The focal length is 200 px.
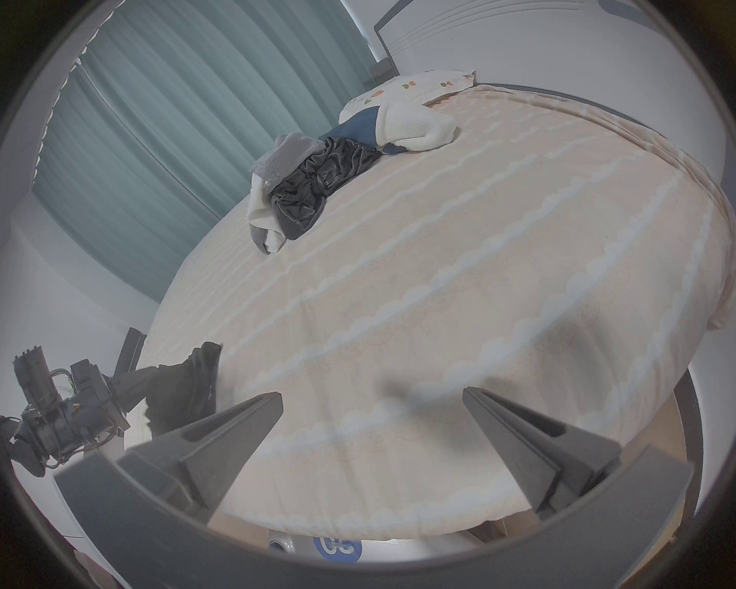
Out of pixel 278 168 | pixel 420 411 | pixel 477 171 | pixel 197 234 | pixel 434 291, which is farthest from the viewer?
pixel 197 234

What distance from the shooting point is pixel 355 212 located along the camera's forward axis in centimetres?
29.1

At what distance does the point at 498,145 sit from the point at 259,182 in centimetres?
39.6

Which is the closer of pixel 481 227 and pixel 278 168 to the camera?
pixel 481 227

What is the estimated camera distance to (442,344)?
0.14 m

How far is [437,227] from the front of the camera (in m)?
0.20

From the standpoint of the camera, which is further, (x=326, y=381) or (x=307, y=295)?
(x=307, y=295)

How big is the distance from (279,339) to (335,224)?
187 millimetres

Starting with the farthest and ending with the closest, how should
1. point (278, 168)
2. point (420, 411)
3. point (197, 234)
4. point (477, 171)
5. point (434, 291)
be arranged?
1. point (197, 234)
2. point (278, 168)
3. point (477, 171)
4. point (434, 291)
5. point (420, 411)

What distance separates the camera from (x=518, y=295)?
4.95 inches

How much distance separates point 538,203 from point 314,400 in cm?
28.6

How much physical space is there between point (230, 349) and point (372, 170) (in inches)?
16.01

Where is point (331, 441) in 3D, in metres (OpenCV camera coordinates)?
(-0.029, 0.115, 0.133)

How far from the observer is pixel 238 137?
1.03 m

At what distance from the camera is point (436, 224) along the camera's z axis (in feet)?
0.66

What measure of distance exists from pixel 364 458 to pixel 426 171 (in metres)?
0.35

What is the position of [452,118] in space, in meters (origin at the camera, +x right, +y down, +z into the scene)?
(0.151, -0.313, 0.265)

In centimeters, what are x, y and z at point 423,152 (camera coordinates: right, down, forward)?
(10.2, -25.8, 30.6)

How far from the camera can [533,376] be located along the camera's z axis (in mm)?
96

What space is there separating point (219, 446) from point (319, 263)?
23.8 cm

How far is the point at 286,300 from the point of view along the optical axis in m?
0.26

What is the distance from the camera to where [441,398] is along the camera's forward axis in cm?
11.8
